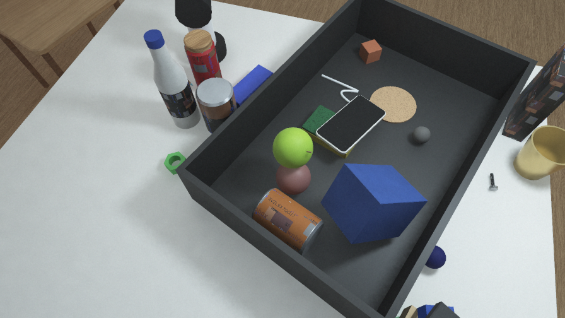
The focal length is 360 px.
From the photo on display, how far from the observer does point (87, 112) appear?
2.647 ft

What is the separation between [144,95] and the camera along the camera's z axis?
2.719 feet

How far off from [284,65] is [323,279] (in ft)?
1.360

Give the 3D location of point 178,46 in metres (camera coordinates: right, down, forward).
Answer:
(-0.267, -0.288, 0.908)

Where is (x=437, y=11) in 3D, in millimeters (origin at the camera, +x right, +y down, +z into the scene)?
(931, -885, 2135)

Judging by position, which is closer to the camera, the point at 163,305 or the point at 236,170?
the point at 163,305

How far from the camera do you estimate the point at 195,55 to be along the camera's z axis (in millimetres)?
725

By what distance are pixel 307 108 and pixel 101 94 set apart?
1.583 ft

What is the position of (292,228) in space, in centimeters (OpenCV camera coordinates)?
(1.6, 11.5, 58.6)

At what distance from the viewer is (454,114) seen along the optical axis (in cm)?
78.2

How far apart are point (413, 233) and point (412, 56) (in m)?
0.445

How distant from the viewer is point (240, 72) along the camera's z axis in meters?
0.860

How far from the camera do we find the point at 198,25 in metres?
0.769

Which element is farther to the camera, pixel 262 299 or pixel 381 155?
pixel 381 155

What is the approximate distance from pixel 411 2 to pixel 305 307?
2135 mm

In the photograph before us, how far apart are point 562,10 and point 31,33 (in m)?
2.791

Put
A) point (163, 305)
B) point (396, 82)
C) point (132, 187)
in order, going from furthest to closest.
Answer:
1. point (396, 82)
2. point (132, 187)
3. point (163, 305)

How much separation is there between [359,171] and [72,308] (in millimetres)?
531

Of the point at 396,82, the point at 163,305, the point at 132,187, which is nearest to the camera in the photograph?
the point at 163,305

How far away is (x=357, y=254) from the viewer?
2.077 ft

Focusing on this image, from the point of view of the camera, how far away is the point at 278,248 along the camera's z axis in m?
0.529

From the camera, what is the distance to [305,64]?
0.769 metres
